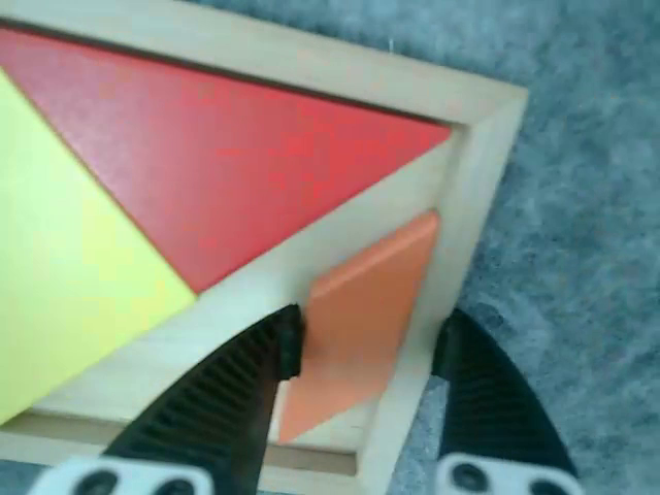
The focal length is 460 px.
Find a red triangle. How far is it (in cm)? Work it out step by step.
Location: (221, 164)
Opposite edges: (181, 275), (226, 76)
Span in the image = √((226 - 181)² + (275 - 76)²) = 204 px
True span ≈ 5.0 cm
Distance from the camera = focal length × true span / span in the image = 460 × 5.0 / 204 = 11.3 cm
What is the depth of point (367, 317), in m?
0.122
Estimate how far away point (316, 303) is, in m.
0.121
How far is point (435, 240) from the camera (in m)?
0.114
